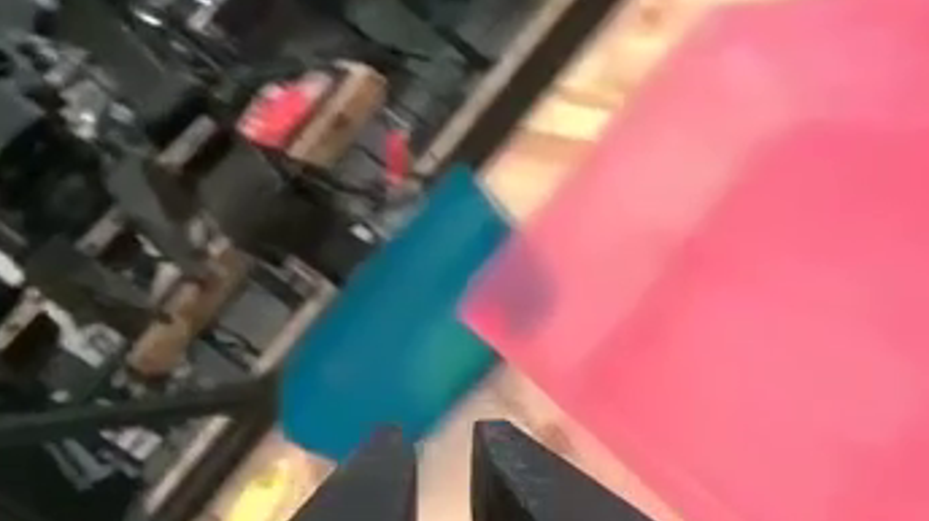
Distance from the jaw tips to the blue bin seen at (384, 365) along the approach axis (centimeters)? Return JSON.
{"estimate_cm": 36.7}
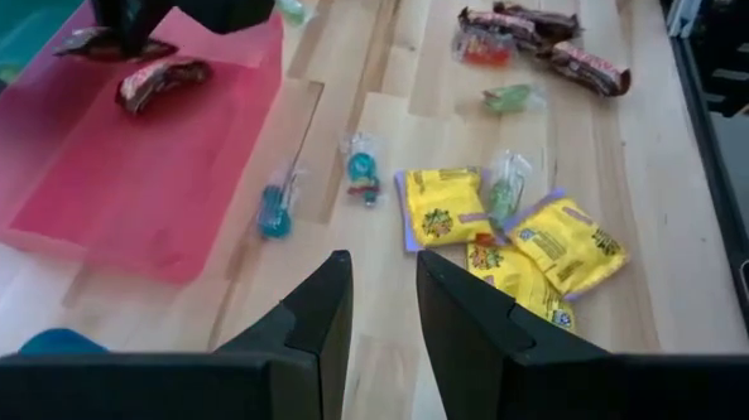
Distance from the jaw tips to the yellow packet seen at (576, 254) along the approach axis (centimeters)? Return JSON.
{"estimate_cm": 17.5}
